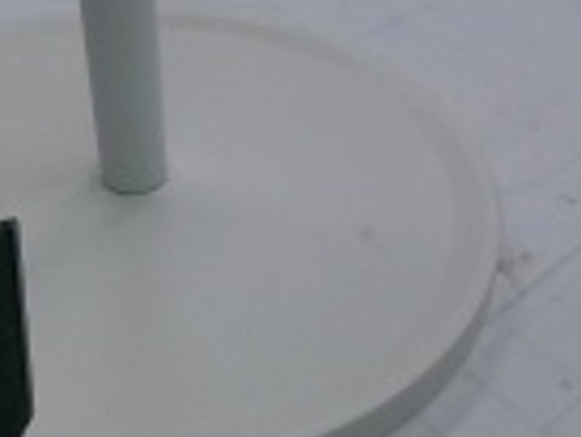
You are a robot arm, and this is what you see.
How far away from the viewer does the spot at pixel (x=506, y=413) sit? About 21.9 cm.
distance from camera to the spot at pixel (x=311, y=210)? About 25.8 cm.
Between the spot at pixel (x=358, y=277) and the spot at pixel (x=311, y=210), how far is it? About 3.0 cm.
